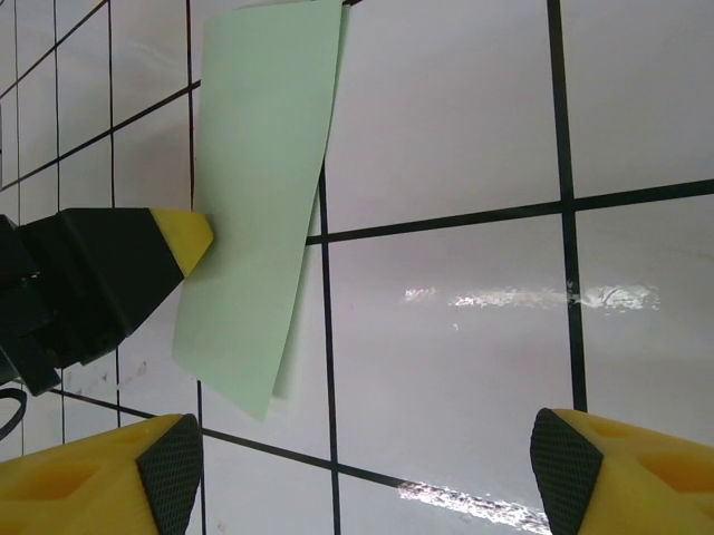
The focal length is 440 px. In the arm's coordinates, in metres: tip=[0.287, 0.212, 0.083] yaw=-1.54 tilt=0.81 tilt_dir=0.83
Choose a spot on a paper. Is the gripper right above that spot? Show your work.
Paper: at (269, 56)
Spot straight below the gripper: (493, 381)
Offset right in the picture ~ -0.105 m
Offset up in the picture ~ 0.150 m
Picture right, in the arm's axes = (cos(yaw), sin(yaw)) = (cos(-1.54), sin(-1.54)) = (0.031, -1.000)
Picture up, in the arm's axes = (-sin(yaw), cos(yaw)) = (1.000, 0.031)
Move = offset right * picture right + offset up * picture up = -0.105 * (0.031, -1.000) + 0.150 * (1.000, 0.031) = (0.147, 0.110) m
New position = tip + move = (0.287, 0.212) + (0.147, 0.110) = (0.434, 0.322) m
Distance to move = sqrt(0.147**2 + 0.110**2) = 0.184 m
Lined up (within 0.02 m)? 0.184 >= 0.02, so no
